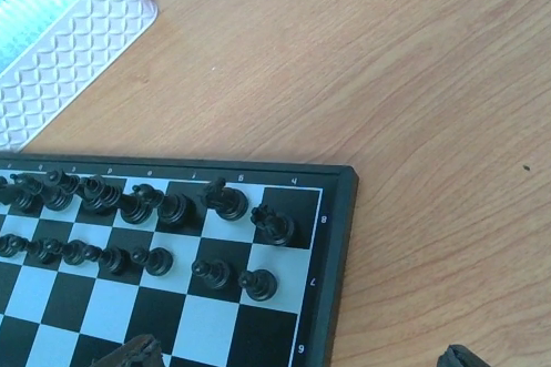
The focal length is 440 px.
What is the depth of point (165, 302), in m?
0.232
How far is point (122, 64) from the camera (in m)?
0.330
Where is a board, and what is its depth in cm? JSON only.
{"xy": [28, 322], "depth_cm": 25.8}
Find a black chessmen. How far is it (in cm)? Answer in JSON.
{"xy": [227, 202], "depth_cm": 22.3}
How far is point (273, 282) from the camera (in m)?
0.212
